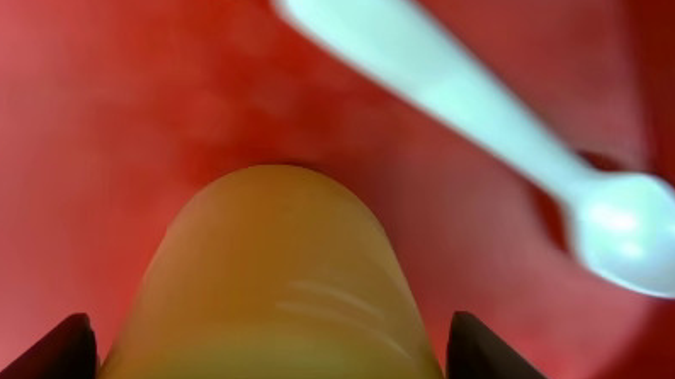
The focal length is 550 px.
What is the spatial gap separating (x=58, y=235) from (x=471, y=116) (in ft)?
0.374

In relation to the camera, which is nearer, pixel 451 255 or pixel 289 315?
pixel 289 315

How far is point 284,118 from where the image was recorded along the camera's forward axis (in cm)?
14.5

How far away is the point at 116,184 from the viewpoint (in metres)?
0.140

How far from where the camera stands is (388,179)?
0.159 meters

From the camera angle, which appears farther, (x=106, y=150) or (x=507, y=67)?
(x=507, y=67)

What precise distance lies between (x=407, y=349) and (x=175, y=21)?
93 millimetres

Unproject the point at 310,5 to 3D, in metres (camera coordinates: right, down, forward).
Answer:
(-0.007, -0.044, 0.130)

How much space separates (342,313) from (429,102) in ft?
0.262

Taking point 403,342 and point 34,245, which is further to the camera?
point 34,245

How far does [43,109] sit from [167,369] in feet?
0.295

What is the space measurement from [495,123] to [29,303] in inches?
5.32

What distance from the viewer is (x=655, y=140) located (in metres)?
0.175

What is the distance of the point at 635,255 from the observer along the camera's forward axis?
182mm

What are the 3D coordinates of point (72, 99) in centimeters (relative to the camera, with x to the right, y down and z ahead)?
(-6.6, -2.2, 12.9)

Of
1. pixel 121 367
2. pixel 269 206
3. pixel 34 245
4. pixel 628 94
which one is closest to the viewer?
pixel 121 367

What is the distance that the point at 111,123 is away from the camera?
0.439ft

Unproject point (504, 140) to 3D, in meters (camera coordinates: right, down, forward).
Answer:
(0.045, -0.014, 0.155)

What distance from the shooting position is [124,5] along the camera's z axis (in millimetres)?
125

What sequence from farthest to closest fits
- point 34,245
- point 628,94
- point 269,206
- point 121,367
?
point 628,94 > point 34,245 > point 269,206 > point 121,367

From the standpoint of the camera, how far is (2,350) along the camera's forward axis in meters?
0.147

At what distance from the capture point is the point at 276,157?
0.487 feet
